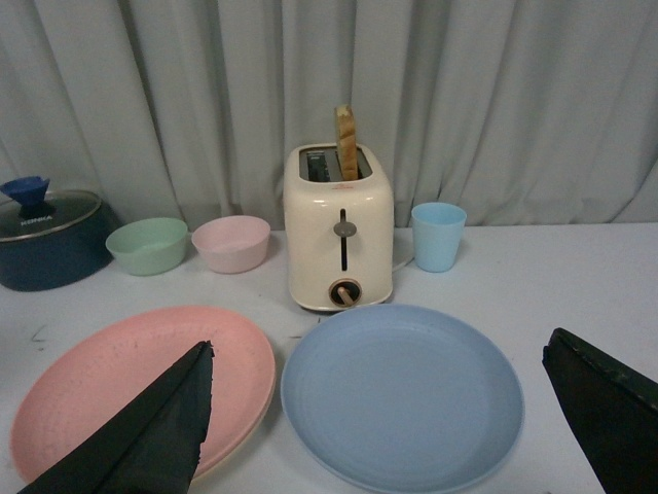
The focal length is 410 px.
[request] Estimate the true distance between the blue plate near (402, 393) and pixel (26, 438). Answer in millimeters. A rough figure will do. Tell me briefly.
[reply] Around 335 mm.
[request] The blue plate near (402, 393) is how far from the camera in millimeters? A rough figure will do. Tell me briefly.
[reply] The camera is 404 mm from the blue plate near (402, 393).
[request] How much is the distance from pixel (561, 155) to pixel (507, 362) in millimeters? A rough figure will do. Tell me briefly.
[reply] 391 mm or so.
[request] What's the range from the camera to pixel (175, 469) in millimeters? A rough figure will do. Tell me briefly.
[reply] Approximately 80 mm.
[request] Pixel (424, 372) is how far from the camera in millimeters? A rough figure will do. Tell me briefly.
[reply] Depth: 426 mm.
